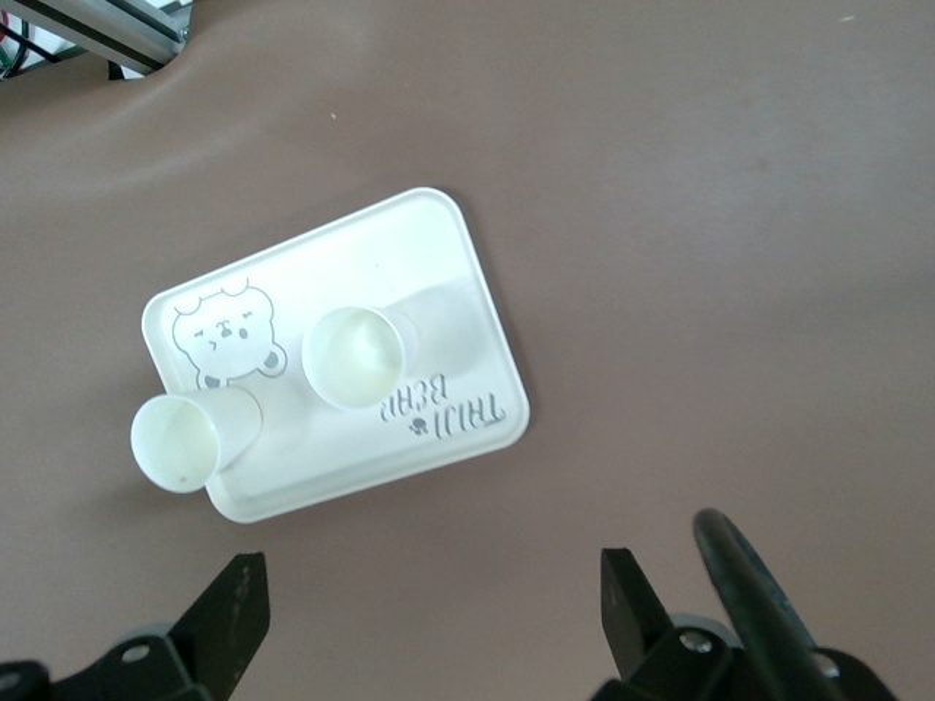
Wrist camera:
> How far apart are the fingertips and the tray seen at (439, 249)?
0.329 m
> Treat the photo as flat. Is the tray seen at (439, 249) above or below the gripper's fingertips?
above
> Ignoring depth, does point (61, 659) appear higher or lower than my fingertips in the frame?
lower
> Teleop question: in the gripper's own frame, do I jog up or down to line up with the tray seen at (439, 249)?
up
